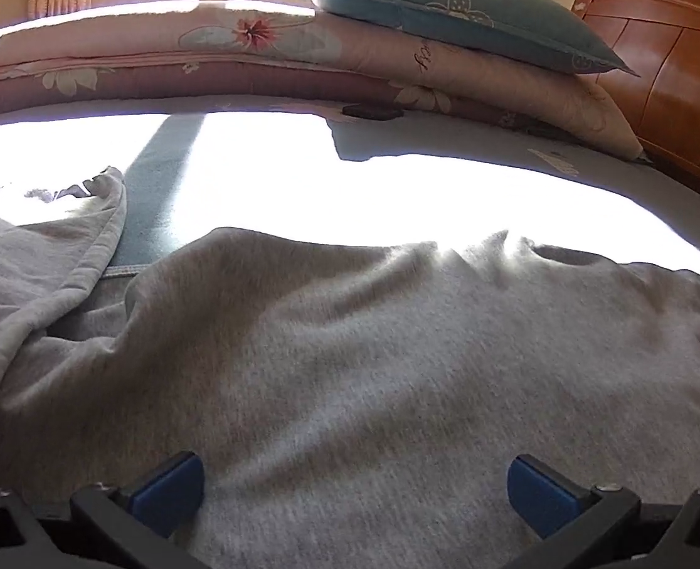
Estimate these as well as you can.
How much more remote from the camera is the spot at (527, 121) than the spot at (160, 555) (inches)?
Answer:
The extra depth of the spot at (527, 121) over the spot at (160, 555) is 35.3 inches.
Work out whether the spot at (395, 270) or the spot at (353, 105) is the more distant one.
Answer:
Looking at the spot at (395, 270) and the spot at (353, 105), the one further back is the spot at (353, 105).
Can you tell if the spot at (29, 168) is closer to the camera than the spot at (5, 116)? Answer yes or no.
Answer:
yes
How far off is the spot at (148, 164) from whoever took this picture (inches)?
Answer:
The camera's distance to the spot at (148, 164) comes out to 16.3 inches.
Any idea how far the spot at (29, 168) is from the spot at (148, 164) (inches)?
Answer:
The real-world distance between the spot at (29, 168) and the spot at (148, 164) is approximately 5.6 inches.
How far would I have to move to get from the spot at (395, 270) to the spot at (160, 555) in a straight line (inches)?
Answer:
The distance from the spot at (395, 270) to the spot at (160, 555) is 8.5 inches.
